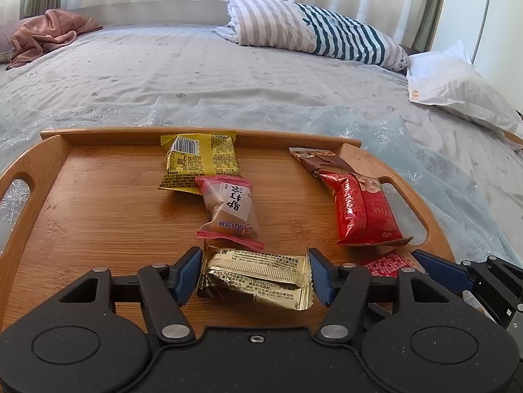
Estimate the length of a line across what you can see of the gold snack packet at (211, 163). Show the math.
Physical span ≈ 6.1 cm
Endpoints: (166, 165), (237, 162)
Span in pixels = √((237 - 166)² + (165 - 162)²) = 71 px
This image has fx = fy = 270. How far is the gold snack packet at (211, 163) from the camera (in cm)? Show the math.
Distance = focal length · physical span / span in pixels = 270 · 6.1 / 71 = 23.2 cm
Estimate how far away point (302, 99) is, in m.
0.455
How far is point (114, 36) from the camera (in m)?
0.872
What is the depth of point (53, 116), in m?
0.297
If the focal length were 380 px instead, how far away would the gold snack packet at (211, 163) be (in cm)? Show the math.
Distance = focal length · physical span / span in pixels = 380 · 6.1 / 71 = 32.6 cm
